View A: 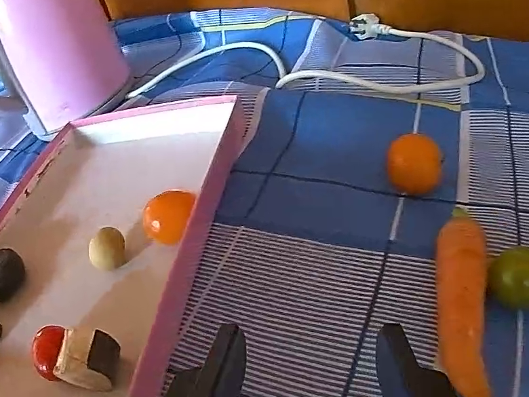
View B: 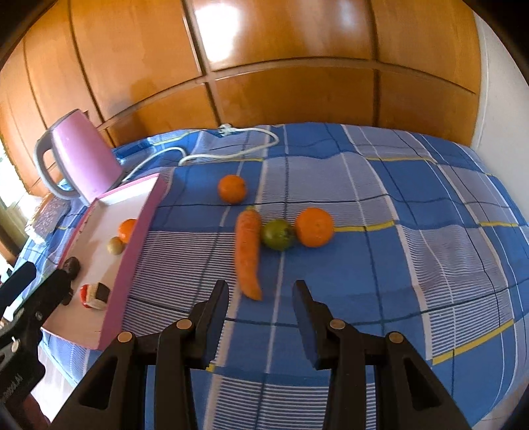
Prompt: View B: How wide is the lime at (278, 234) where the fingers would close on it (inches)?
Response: approx. 1.3 inches

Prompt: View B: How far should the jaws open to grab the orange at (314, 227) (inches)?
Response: approx. 1.6 inches

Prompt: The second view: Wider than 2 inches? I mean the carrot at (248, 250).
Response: no

